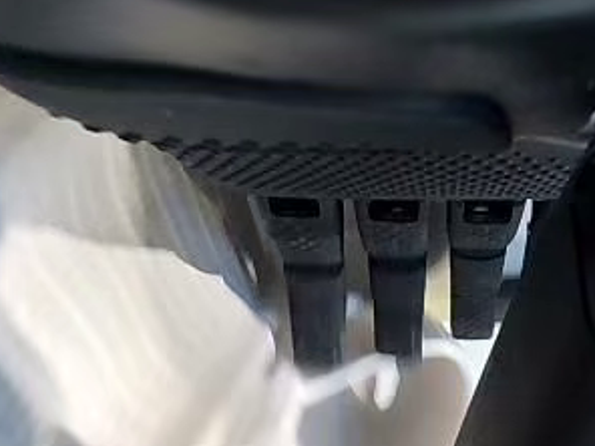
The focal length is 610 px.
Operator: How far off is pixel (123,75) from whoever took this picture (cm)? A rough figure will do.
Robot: 6
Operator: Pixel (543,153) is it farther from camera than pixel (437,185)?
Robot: No
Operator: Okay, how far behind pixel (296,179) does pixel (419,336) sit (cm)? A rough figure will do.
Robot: 7
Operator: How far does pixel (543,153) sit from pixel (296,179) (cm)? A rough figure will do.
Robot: 4
